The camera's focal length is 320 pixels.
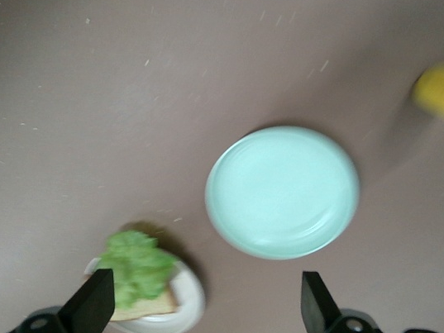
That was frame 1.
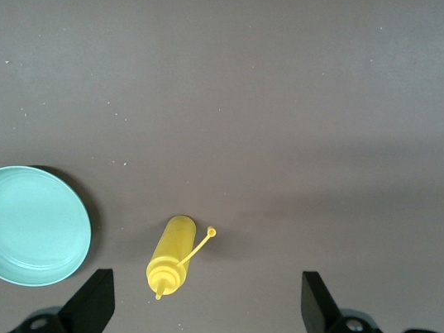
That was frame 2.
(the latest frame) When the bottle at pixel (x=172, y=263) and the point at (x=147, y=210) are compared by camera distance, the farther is the point at (x=147, y=210).
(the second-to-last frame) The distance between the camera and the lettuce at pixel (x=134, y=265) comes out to fifty centimetres.
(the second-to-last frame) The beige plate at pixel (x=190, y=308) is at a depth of fifty-five centimetres.
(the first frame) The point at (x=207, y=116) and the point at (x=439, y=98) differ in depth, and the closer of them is the point at (x=439, y=98).
